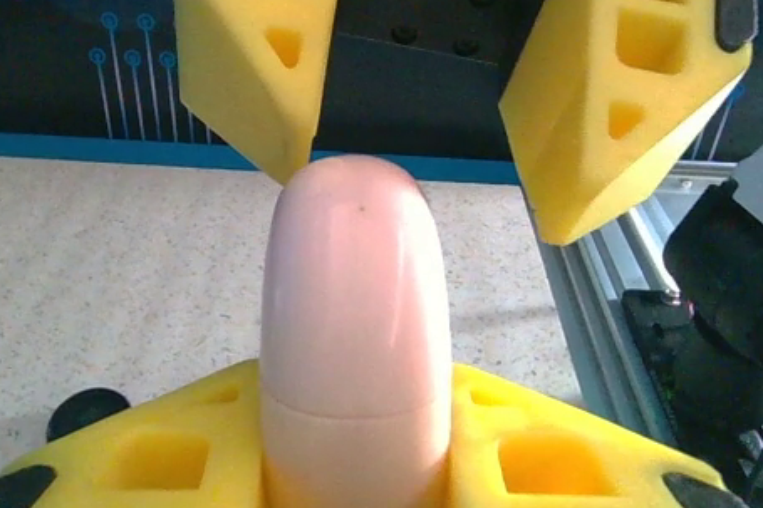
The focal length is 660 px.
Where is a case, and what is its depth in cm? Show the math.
Pixel: (356, 332)
Opposite edges: (259, 358), (451, 358)
Apparent size = 451 − 259 = 192 px
Physical size ≈ 1.9 cm
Distance from the camera = focal length × physical size / apparent size = 660 × 1.9 / 192 = 6.5 cm
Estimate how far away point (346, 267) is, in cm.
6.4
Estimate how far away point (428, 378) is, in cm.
6.2
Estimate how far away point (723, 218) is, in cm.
36.0
